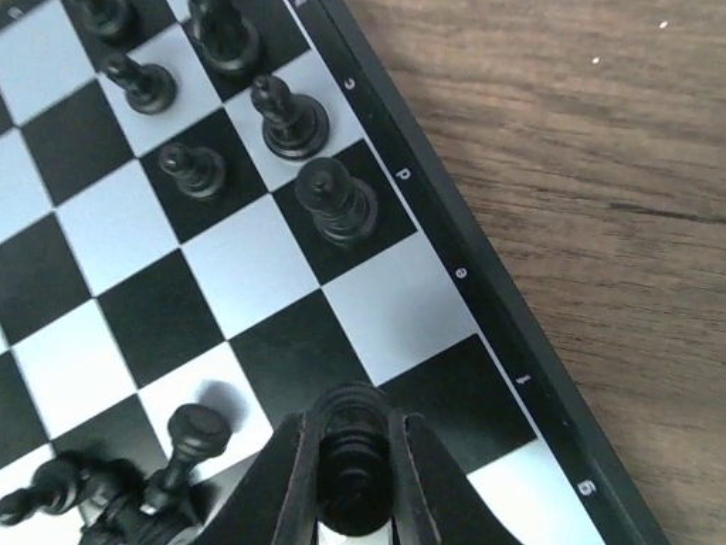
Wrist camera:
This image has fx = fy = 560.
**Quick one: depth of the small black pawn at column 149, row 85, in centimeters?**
16.2 cm

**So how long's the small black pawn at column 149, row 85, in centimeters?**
2.2 cm

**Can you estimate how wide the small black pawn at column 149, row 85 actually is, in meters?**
0.013 m

